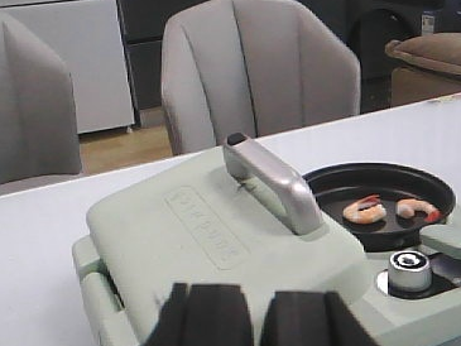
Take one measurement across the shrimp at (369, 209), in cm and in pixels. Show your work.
Actual size ~ 3.7 cm
Opposite edges: (347, 219), (381, 204)
Size in the image = sqrt((381 - 347)**2 + (219 - 204)**2) = 37 px
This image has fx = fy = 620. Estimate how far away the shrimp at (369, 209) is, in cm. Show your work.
Distance = focal length * actual size / size in the image = 620 * 3.7 / 37 = 62.0 cm
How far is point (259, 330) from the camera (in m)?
0.383
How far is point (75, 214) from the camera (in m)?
0.804
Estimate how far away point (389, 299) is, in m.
0.482
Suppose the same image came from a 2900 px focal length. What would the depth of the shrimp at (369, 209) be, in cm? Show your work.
Distance = focal length * actual size / size in the image = 2900 * 3.7 / 37 = 290.0 cm
